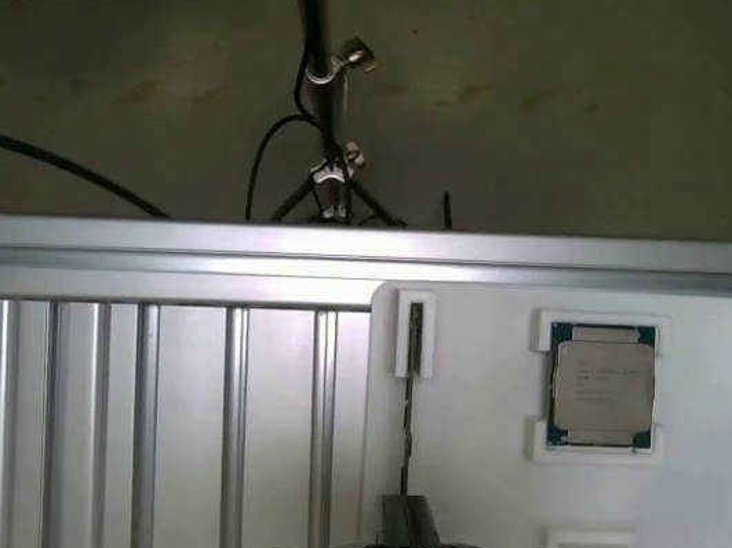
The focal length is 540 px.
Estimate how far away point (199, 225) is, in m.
0.24
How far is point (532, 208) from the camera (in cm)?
110.7
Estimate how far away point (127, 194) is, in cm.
43.2
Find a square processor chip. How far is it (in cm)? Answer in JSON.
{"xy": [604, 364], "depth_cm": 22.4}
